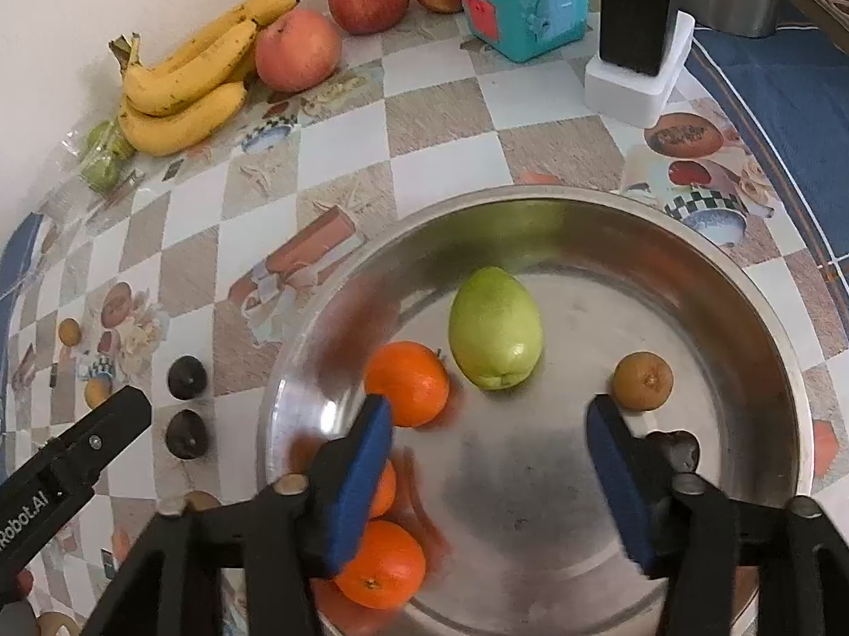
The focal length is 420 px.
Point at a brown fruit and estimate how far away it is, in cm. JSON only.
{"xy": [642, 376], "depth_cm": 15.6}
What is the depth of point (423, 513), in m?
0.168
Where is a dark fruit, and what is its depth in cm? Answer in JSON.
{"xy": [188, 380], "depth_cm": 19.3}
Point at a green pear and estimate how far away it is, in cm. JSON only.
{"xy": [496, 336], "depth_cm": 15.9}
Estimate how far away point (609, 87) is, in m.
0.216
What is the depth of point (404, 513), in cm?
16.8
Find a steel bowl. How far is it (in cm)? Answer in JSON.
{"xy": [531, 611], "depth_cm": 14.4}
